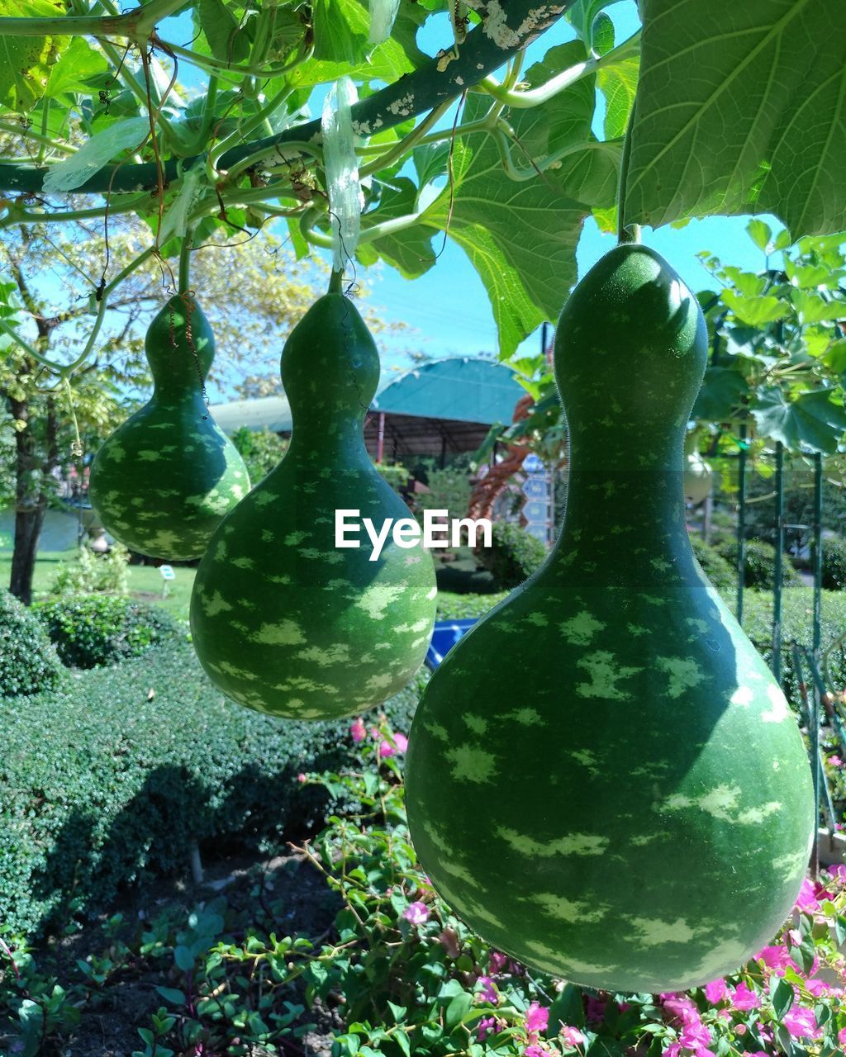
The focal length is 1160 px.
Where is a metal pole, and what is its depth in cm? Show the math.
Location: (777, 555)
Edge pixels: (777, 682), (780, 441)
Span in the image = sqrt((780 - 777)^2 + (682 - 441)^2) = 241 px
Actual span: about 70.6 cm
Depth = focal length * actual span / span in the image = 1160 * 70.6 / 241 = 339.8 cm
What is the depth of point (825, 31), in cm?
122.0
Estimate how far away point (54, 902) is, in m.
3.090
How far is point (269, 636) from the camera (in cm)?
139.7
